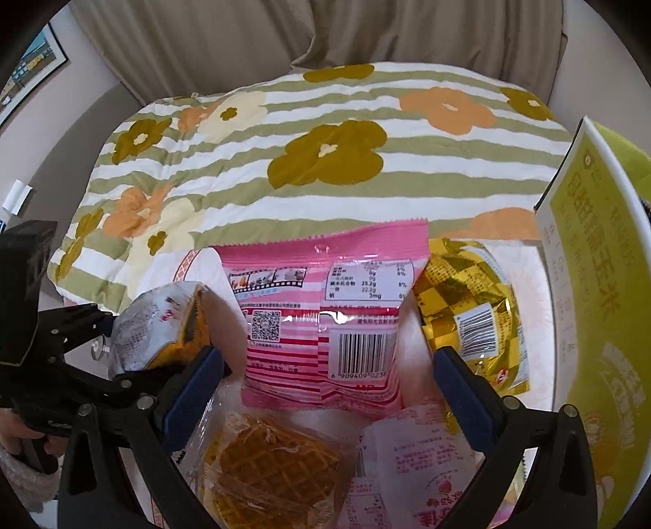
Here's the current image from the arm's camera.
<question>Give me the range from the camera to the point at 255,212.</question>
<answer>0.464 metres</answer>
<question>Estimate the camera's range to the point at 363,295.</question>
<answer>0.110 metres</answer>
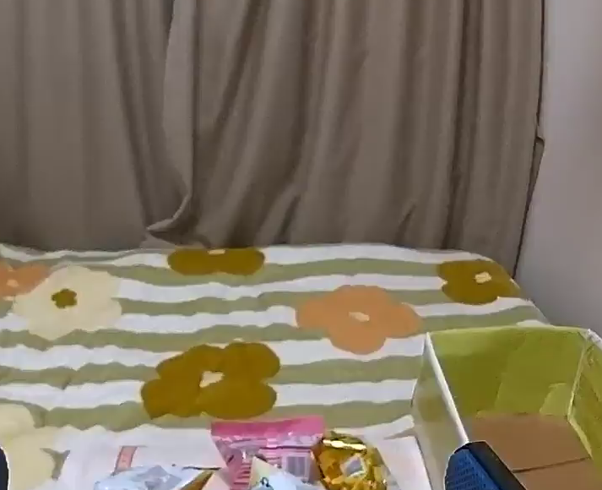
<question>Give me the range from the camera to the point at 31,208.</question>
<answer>1.579 metres</answer>
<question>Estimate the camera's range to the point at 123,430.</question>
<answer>0.819 metres</answer>
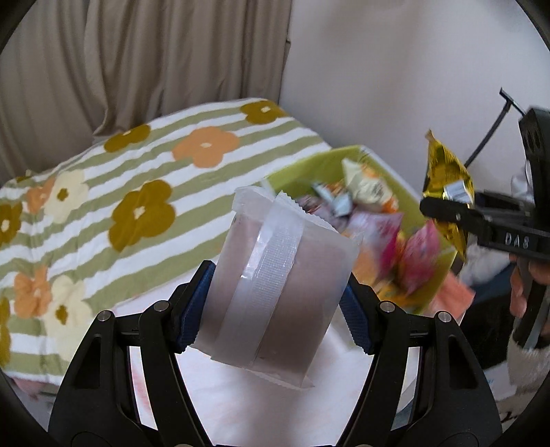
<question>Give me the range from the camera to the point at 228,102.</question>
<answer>1.101 metres</answer>
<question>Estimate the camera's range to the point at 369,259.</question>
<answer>0.277 metres</answer>
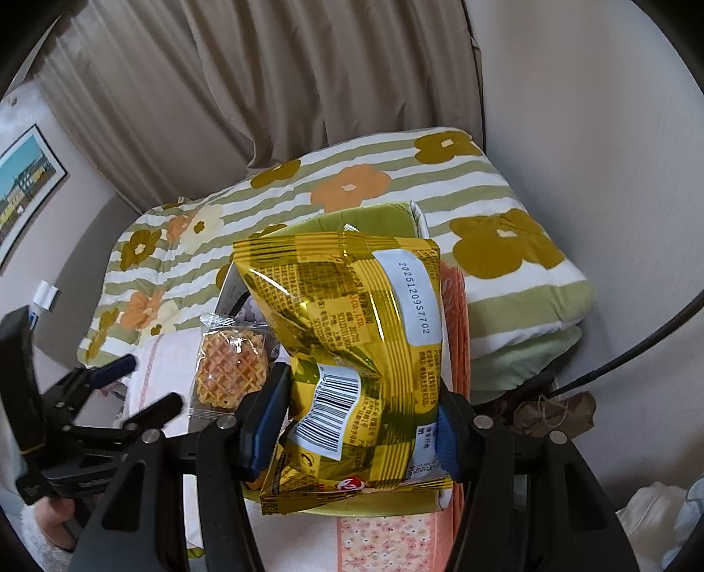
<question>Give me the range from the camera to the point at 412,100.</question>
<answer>1.011 metres</answer>
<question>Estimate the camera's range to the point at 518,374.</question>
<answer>0.524 metres</answer>
